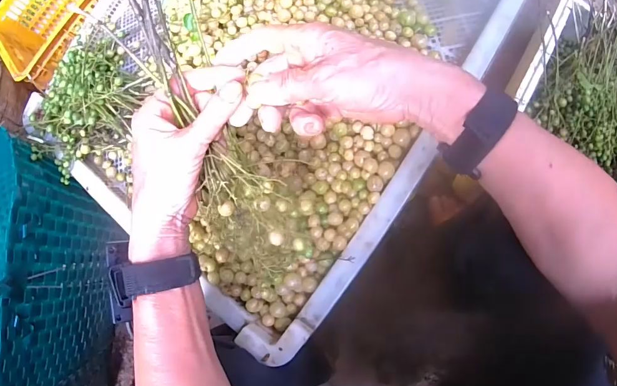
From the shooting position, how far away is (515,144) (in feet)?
0.701

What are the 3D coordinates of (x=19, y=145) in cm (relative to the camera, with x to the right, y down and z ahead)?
(-40.6, -7.7, 42.9)

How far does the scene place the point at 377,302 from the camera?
69.4 cm

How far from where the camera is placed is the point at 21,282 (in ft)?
1.333

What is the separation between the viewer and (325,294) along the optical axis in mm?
383

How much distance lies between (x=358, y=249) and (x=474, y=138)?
189 millimetres

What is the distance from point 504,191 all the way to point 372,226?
16.5cm

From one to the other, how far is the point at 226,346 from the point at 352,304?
382mm

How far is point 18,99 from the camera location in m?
0.713

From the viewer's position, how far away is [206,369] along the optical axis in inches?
10.09

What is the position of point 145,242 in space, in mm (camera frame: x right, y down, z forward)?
(-115, 34, 254)

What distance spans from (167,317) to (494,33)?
417mm

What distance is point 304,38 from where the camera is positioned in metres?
0.242

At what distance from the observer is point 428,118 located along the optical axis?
0.240m

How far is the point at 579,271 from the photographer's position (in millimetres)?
206

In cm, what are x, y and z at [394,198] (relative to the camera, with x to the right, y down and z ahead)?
(8.6, 0.5, 37.7)

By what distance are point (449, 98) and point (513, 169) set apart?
0.060 m
